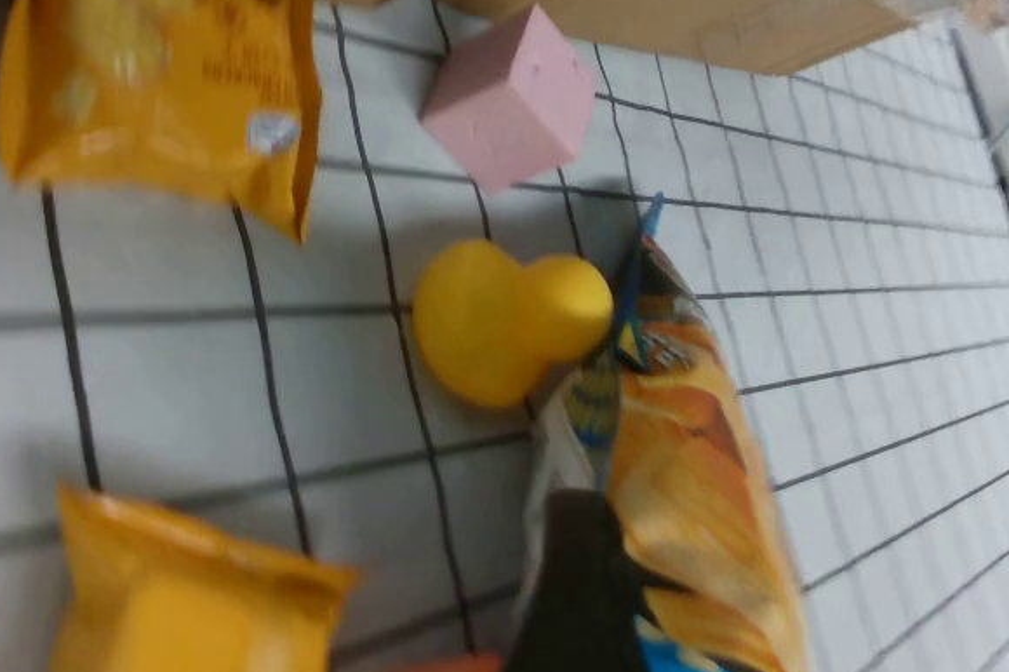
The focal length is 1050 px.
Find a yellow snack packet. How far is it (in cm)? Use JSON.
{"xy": [192, 617], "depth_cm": 18.9}
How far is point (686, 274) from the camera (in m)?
0.406
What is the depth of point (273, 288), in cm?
25.8
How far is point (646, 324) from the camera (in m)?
0.299
